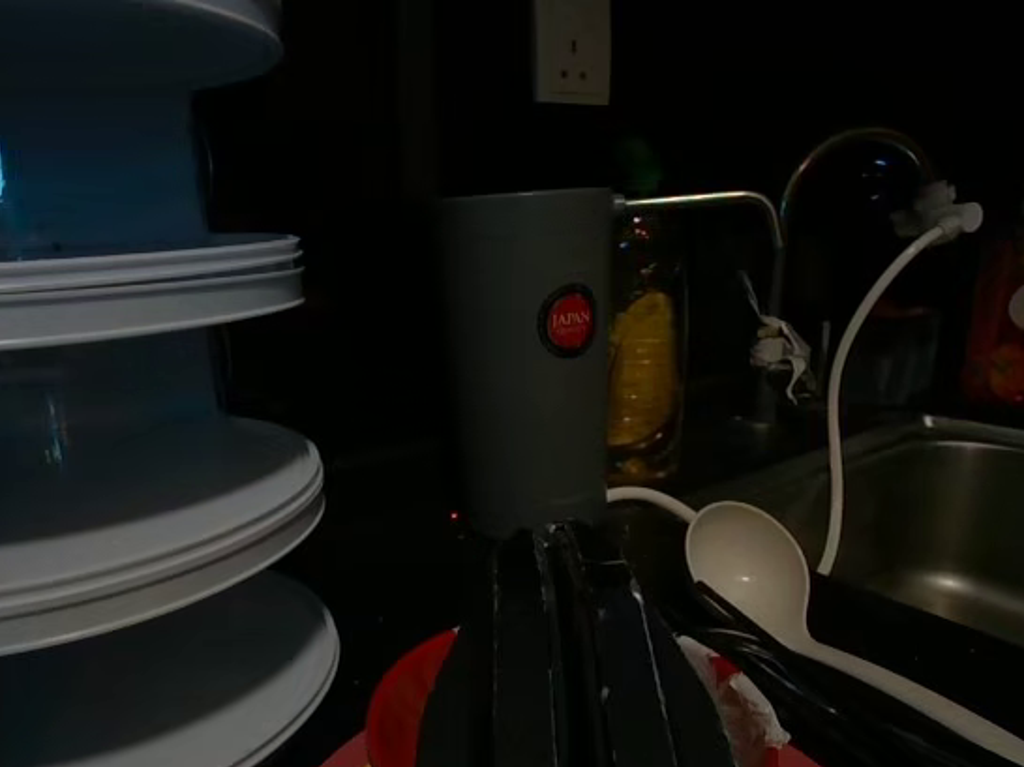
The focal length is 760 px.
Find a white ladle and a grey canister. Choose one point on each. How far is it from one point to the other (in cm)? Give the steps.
White ladle: at (741, 552), depth ≈ 43.1 cm
Grey canister: at (524, 254), depth ≈ 46.9 cm
Offset in the image plane ≈ 21.5 cm
Depth offset = 46.9 - 43.1 = 3.8 cm
Straight-line distance = √(offset in the image plane² + depth offset²) = √(21.5² + 3.8²) = 21.8 cm
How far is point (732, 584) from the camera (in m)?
0.42
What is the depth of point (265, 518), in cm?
30.1
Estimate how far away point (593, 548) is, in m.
0.09
